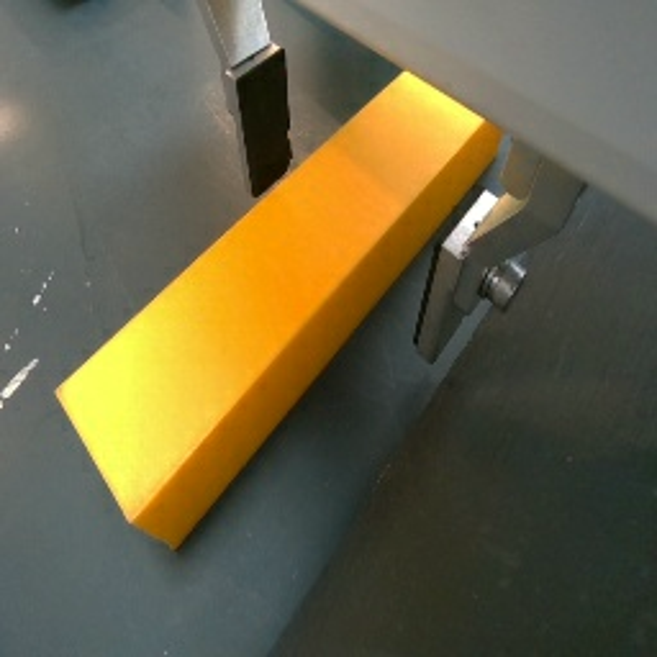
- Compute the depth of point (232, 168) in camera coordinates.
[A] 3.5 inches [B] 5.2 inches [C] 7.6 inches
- C
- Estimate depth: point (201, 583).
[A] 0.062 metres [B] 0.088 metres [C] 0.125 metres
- C
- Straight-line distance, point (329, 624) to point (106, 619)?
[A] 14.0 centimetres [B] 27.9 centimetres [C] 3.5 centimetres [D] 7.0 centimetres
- D
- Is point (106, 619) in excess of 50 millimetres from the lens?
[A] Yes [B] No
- A
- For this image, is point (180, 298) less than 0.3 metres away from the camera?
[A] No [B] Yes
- B
